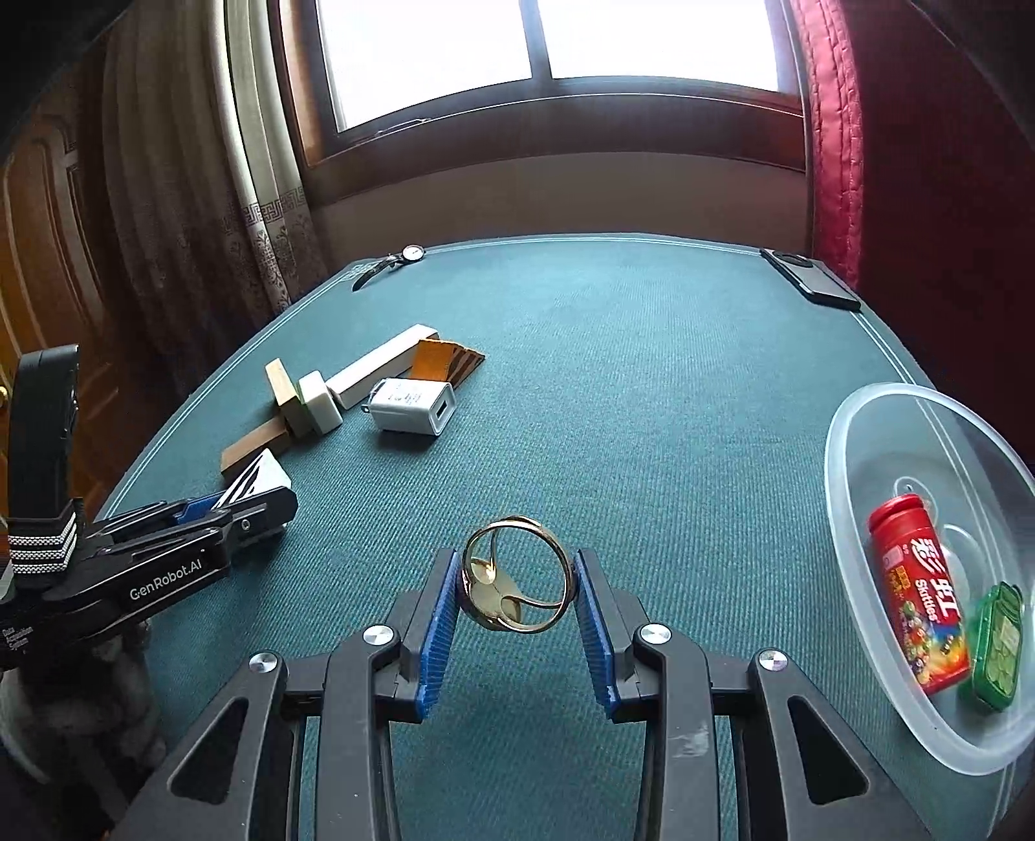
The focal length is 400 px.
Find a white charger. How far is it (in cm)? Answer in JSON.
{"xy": [422, 407], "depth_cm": 21.3}
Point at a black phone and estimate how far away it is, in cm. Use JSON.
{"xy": [810, 279], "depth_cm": 33.1}
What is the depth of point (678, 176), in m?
0.513
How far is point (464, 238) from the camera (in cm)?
70.3
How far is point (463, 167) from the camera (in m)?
0.601
